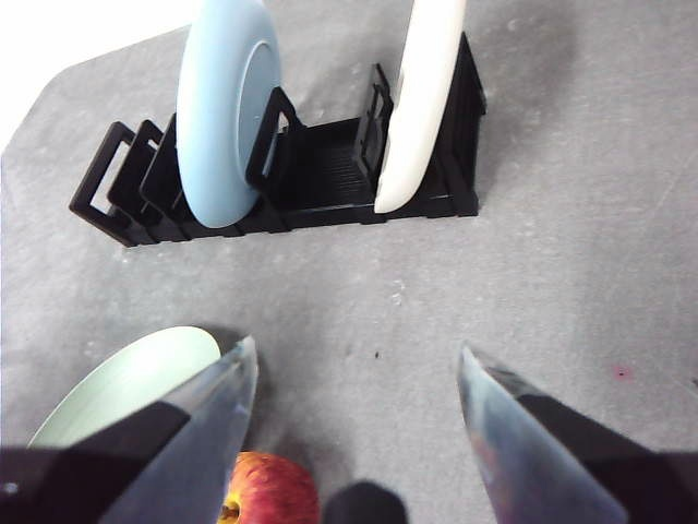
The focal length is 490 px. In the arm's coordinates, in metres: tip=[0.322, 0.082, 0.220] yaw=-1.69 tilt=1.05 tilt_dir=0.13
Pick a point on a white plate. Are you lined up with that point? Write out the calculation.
White plate: pixel (420, 105)
Where the gripper would land, going straight down: (490, 499)
Error right in the image ≈ 0.014 m (measured parallel to the ground, though from here the point appears left of the landing spot)
Error up in the image ≈ 0.165 m
Image right, in the arm's axes = (cos(yaw), sin(yaw)) = (cos(-1.69), sin(-1.69)) = (-0.119, -0.993)
Image up, in the arm's axes = (-sin(yaw), cos(yaw)) = (0.993, -0.119)
Move = error right · image right + error up · image up = 0.014 · (-0.119, -0.993) + 0.165 · (0.993, -0.119) = (0.162, -0.034) m
Target = tip + move = (0.322, 0.082) + (0.162, -0.034) = (0.484, 0.048) m
Distance to move = √(0.162² + (-0.034)²) = 0.166 m
Lined up (within 0.02 m)? 0.166 ≥ 0.02, so no
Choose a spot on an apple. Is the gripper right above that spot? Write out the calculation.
Apple: pixel (273, 491)
Where the gripper would land, going straight down: (490, 499)
Error right in the image ≈ -0.113 m
Error up in the image ≈ 0.001 m
Image right, in the arm's axes = (cos(yaw), sin(yaw)) = (cos(-1.69), sin(-1.69)) = (-0.119, -0.993)
Image up, in the arm's axes = (-sin(yaw), cos(yaw)) = (0.993, -0.119)
Move = error right · image right + error up · image up = -0.113 · (-0.119, -0.993) + 0.001 · (0.993, -0.119) = (0.014, 0.112) m
Target = tip + move = (0.322, 0.082) + (0.014, 0.112) = (0.336, 0.194) m
Distance to move = √(0.014² + 0.112²) = 0.113 m
Lined up (within 0.02 m)? 0.113 ≥ 0.02, so no
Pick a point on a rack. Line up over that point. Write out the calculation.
Rack: pixel (316, 175)
Where the gripper would land, going straight down: (490, 499)
Error right in the image ≈ -0.118 m
Error up in the image ≈ 0.288 m
Image right, in the arm's axes = (cos(yaw), sin(yaw)) = (cos(-1.69), sin(-1.69)) = (-0.119, -0.993)
Image up, in the arm's axes = (-sin(yaw), cos(yaw)) = (0.993, -0.119)
Move = error right · image right + error up · image up = -0.118 · (-0.119, -0.993) + 0.288 · (0.993, -0.119) = (0.300, 0.083) m
Target = tip + move = (0.322, 0.082) + (0.300, 0.083) = (0.622, 0.165) m
Distance to move = √(0.300² + 0.083²) = 0.311 m
Lined up before moving (within 0.02 m)? 0.311 ≥ 0.02, so no
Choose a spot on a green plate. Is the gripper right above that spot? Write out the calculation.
Green plate: pixel (131, 382)
Where the gripper would land, going straight down: (490, 499)
Error right in the image ≈ -0.298 m
Error up in the image ≈ 0.111 m
Image right, in the arm's axes = (cos(yaw), sin(yaw)) = (cos(-1.69), sin(-1.69)) = (-0.119, -0.993)
Image up, in the arm's axes = (-sin(yaw), cos(yaw)) = (0.993, -0.119)
Move = error right · image right + error up · image up = -0.298 · (-0.119, -0.993) + 0.111 · (0.993, -0.119) = (0.146, 0.283) m
Target = tip + move = (0.322, 0.082) + (0.146, 0.283) = (0.468, 0.365) m
Distance to move = √(0.146² + 0.283²) = 0.318 m
Lined up (within 0.02 m)? 0.318 ≥ 0.02, so no
